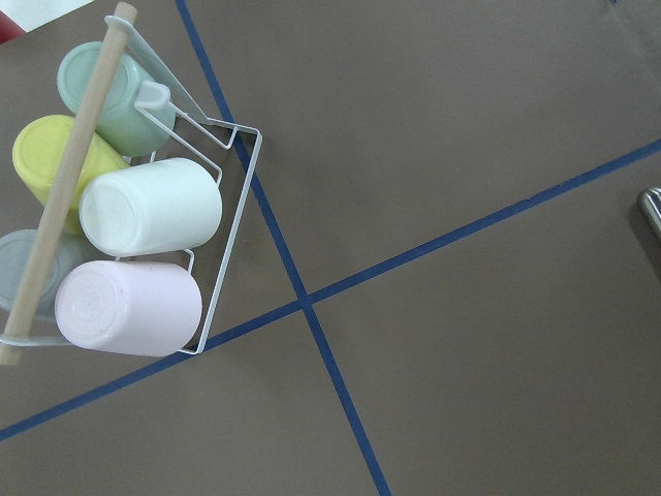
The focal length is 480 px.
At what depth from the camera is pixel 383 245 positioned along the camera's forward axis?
462 millimetres

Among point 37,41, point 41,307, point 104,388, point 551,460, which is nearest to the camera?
point 41,307

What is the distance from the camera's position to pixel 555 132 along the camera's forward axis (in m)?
0.463

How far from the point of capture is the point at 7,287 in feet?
1.047

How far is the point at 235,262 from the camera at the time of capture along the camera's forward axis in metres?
0.473

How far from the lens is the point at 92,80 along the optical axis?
324 mm

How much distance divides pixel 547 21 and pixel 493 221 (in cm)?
21.3

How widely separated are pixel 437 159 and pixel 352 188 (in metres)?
0.087

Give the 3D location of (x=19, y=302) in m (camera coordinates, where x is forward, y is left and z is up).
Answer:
(0.304, 0.198, -0.033)

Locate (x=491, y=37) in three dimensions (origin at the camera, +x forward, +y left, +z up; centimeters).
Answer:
(48.3, -16.1, 21.4)

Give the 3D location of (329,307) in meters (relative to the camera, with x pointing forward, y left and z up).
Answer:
(0.458, 0.001, -0.054)

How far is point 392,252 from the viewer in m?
0.461

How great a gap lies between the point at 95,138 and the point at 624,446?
500 millimetres

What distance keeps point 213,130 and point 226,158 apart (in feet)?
0.112

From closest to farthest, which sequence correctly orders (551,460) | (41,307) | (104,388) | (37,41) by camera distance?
(41,307)
(551,460)
(104,388)
(37,41)

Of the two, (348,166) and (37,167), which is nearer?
(37,167)

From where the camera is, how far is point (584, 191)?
45.2cm

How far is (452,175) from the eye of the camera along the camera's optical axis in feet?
1.529

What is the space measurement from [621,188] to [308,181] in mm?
296

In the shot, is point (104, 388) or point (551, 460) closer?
point (551, 460)

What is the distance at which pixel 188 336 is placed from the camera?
1.219 feet

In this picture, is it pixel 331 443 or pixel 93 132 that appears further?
pixel 331 443

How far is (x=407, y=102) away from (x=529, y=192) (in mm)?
147
